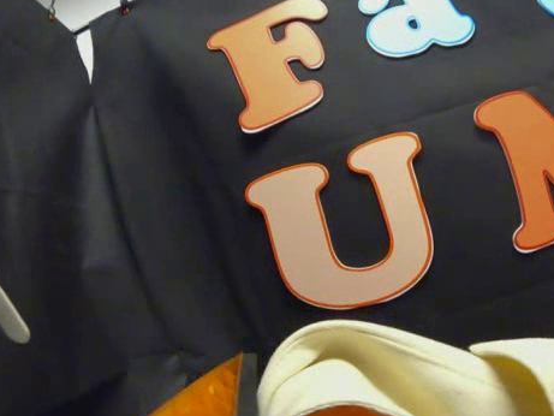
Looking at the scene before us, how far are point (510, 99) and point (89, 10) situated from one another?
1.286 meters

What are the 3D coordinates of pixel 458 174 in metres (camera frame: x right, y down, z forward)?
(0.310, -0.058, 0.602)

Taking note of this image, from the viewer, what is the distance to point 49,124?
25.28 inches

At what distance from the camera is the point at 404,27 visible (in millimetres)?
669

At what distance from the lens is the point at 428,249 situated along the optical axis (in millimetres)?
605

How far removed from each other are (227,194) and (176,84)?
0.324 metres

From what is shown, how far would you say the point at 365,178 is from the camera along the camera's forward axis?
662mm

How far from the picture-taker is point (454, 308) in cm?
57.3

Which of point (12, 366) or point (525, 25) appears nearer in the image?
point (12, 366)

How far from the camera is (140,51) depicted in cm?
87.6

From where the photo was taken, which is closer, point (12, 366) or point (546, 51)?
point (12, 366)

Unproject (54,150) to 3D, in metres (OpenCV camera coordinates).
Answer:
(-0.425, -0.117, 0.640)

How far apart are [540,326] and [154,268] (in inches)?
29.18

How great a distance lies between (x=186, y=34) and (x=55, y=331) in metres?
0.788

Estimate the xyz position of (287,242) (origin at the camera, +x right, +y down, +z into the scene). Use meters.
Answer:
(0.020, 0.071, 0.694)

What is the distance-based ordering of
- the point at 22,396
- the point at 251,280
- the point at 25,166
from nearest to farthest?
the point at 22,396 < the point at 25,166 < the point at 251,280

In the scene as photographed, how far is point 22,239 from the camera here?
481 mm

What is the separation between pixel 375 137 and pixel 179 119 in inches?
17.05

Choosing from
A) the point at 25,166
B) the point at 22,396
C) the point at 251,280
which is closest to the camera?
the point at 22,396

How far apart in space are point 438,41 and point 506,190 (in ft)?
1.143

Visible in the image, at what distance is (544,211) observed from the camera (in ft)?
1.749

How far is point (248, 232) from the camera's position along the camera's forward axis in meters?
0.735

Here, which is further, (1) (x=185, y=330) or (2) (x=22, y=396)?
(1) (x=185, y=330)
